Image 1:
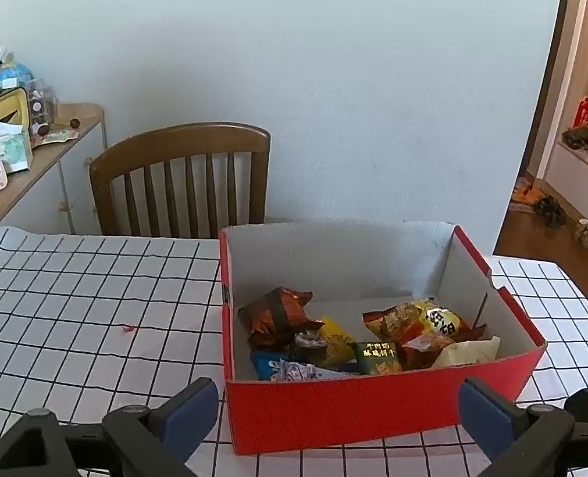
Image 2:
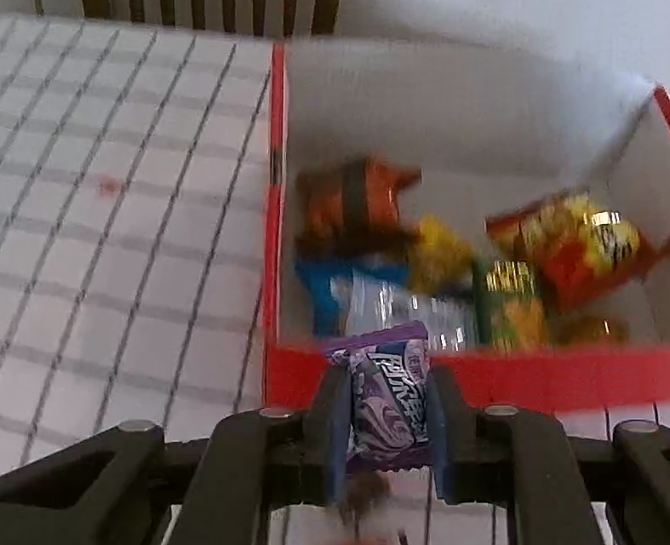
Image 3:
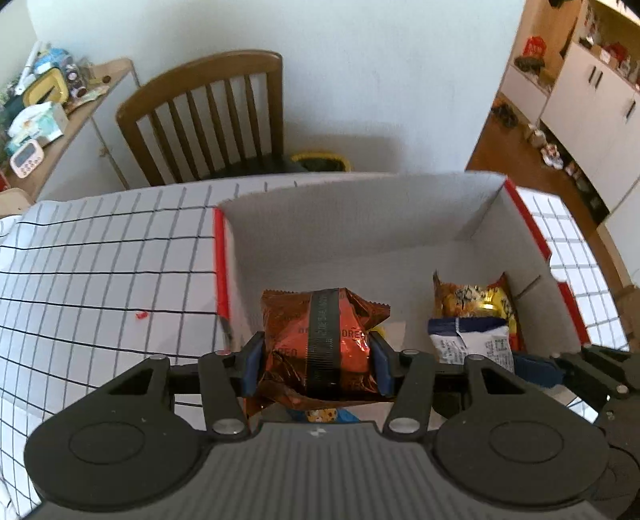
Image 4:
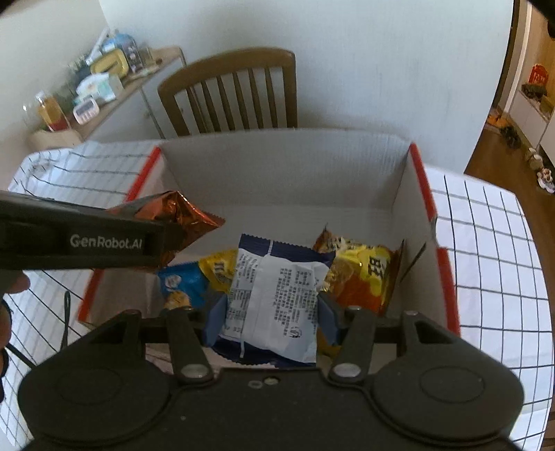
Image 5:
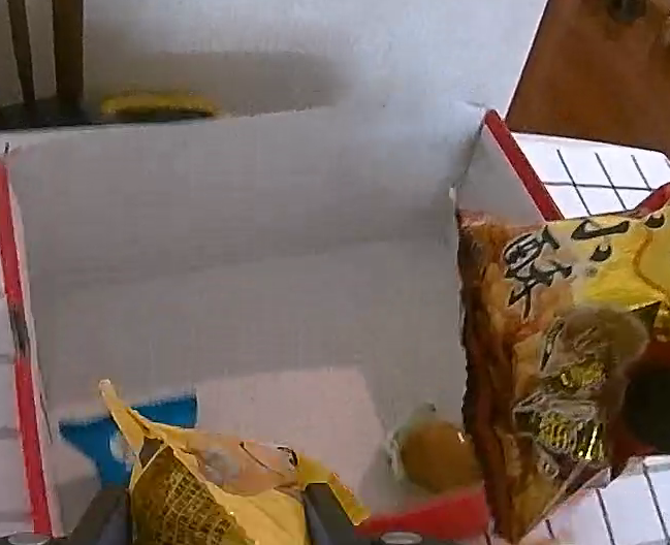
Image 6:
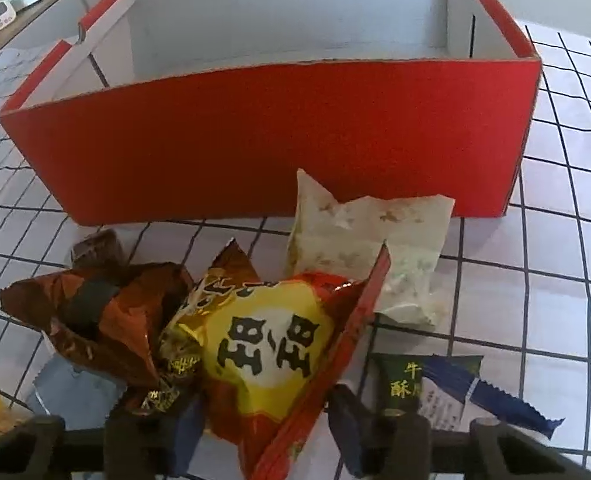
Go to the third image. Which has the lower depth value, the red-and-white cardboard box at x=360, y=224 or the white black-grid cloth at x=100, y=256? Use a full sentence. Comparing how far the red-and-white cardboard box at x=360, y=224 and the white black-grid cloth at x=100, y=256 are from the camera, the nearer is the red-and-white cardboard box.
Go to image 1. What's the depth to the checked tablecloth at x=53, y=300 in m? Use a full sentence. The distance between the camera and the checked tablecloth at x=53, y=300 comes out to 0.505 m.
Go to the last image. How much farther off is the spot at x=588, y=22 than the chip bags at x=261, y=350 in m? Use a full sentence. The difference in camera distance, the spot at x=588, y=22 minus the chip bags at x=261, y=350, is 0.723 m.
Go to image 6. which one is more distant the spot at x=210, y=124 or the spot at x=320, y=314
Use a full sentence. Of the spot at x=210, y=124 and the spot at x=320, y=314, the one with the larger depth is the spot at x=210, y=124.
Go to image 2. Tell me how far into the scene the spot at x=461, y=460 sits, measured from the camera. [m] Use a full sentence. Relative to the camera, the spot at x=461, y=460 sits at a depth of 0.095 m.
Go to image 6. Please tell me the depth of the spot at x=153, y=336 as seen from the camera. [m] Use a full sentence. Measured from the camera, the spot at x=153, y=336 is 0.158 m away.
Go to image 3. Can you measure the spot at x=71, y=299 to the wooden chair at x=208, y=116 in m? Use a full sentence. The vector from the spot at x=71, y=299 to the wooden chair at x=208, y=116 has a length of 0.642 m.
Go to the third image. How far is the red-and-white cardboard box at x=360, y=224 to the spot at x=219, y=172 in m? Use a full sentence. From the red-and-white cardboard box at x=360, y=224 to the spot at x=219, y=172 it is 0.718 m.
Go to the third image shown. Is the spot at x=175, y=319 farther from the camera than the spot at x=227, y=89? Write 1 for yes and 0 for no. 0
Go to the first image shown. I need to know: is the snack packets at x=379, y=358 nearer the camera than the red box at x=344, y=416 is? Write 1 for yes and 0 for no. 0
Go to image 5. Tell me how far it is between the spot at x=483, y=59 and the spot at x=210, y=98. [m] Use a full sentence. The actual distance between the spot at x=483, y=59 and the spot at x=210, y=98 is close to 0.507 m.
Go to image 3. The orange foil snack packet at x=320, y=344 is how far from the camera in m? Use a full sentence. From the lens, the orange foil snack packet at x=320, y=344 is about 0.124 m away.
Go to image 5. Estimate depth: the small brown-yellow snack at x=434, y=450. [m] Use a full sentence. Looking through the camera, the small brown-yellow snack at x=434, y=450 is about 0.381 m away.
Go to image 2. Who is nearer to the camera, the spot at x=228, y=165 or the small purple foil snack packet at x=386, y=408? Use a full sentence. Of the two, the spot at x=228, y=165 and the small purple foil snack packet at x=386, y=408, the one nearest the camera is the small purple foil snack packet at x=386, y=408.
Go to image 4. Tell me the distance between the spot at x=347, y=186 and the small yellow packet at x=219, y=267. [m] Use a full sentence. The vector from the spot at x=347, y=186 to the small yellow packet at x=219, y=267 has a length of 0.166 m.
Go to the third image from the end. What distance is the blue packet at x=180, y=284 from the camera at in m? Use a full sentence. The blue packet at x=180, y=284 lies at roughly 0.240 m from the camera.
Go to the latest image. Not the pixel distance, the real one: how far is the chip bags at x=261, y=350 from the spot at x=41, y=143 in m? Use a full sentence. The estimated distance from the spot at x=41, y=143 to the chip bags at x=261, y=350 is 0.180 m.
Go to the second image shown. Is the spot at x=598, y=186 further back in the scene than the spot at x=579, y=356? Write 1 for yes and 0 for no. 1
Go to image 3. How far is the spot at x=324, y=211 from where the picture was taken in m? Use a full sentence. The camera sees the spot at x=324, y=211 at a depth of 0.252 m.
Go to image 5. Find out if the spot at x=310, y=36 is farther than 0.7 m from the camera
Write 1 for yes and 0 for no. 1
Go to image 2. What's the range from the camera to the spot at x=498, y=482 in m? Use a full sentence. As far as I can tell, the spot at x=498, y=482 is 0.094 m from the camera.
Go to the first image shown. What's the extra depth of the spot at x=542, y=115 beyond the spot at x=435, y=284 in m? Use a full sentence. Along the optical axis, the spot at x=542, y=115 is offset behind the spot at x=435, y=284 by 2.153 m.
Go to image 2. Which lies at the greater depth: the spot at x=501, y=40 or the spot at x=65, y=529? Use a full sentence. Between the spot at x=501, y=40 and the spot at x=65, y=529, the object deeper in the scene is the spot at x=501, y=40.
